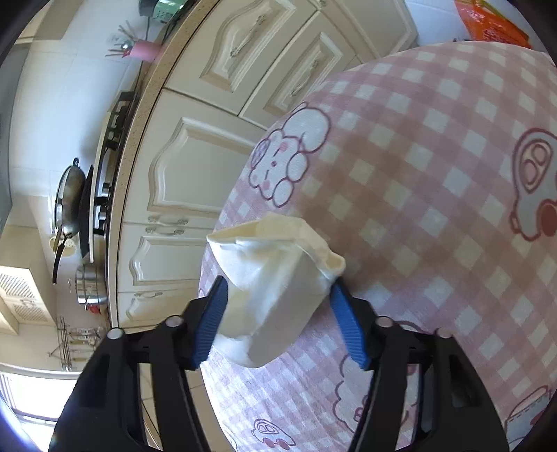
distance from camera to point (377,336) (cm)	7.0
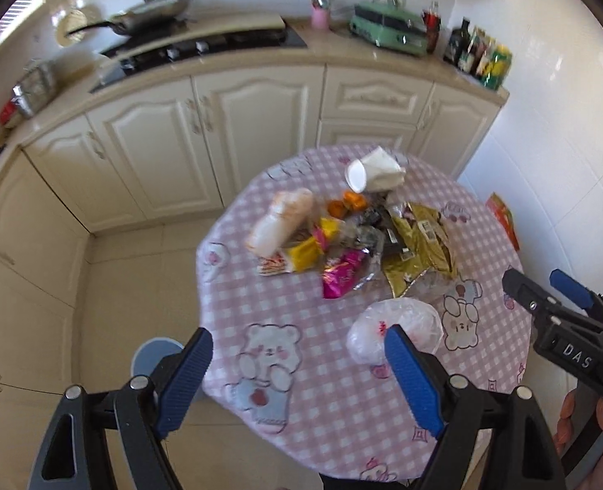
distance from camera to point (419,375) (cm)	8.3
